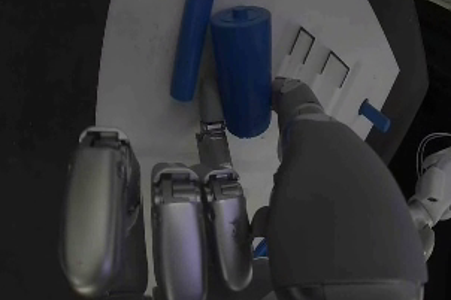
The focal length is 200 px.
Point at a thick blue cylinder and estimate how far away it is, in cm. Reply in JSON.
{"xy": [244, 33], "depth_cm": 9.3}
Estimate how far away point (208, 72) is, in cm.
12.5
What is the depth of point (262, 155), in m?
0.201
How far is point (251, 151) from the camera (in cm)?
19.0
